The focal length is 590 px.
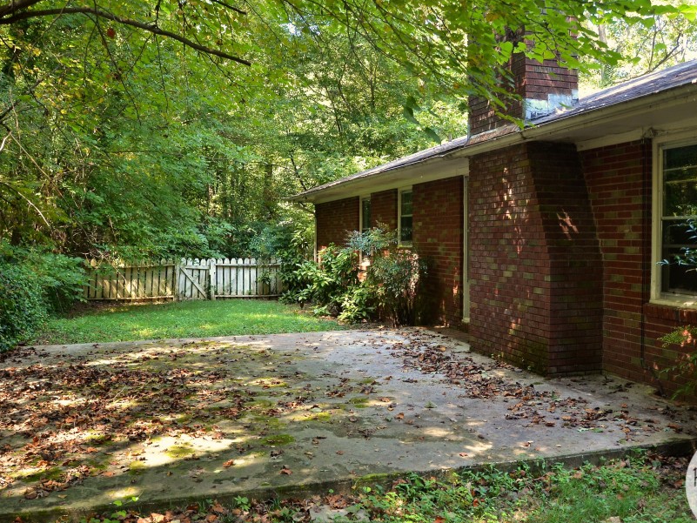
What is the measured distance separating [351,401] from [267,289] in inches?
538

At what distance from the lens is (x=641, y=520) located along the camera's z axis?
352 centimetres

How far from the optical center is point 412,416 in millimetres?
5520

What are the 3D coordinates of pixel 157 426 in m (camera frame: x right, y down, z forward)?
(-1.70, 1.47, 5.29)

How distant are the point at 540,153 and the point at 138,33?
4985mm

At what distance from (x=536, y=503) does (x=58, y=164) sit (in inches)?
321

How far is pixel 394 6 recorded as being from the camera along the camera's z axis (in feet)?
16.4

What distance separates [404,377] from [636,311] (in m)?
2.74

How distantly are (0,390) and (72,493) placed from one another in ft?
11.4

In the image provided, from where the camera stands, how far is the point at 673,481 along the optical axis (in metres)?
4.13

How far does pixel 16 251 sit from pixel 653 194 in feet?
32.6

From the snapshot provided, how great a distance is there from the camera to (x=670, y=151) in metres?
6.17

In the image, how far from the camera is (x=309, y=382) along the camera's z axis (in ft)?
22.8

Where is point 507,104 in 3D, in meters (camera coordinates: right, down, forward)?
(2.11, -2.07, 7.85)

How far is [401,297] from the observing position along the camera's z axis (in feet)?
37.9

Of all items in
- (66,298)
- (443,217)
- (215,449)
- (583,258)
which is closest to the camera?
(215,449)

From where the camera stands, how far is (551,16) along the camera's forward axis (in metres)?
4.38

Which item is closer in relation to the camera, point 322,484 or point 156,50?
point 322,484

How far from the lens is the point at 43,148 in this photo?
8270 millimetres

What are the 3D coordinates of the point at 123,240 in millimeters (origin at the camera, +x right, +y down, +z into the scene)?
(-5434, -502, 14508)

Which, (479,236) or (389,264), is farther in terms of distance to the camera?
(389,264)

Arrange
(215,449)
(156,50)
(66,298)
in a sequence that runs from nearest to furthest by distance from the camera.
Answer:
(215,449) < (156,50) < (66,298)
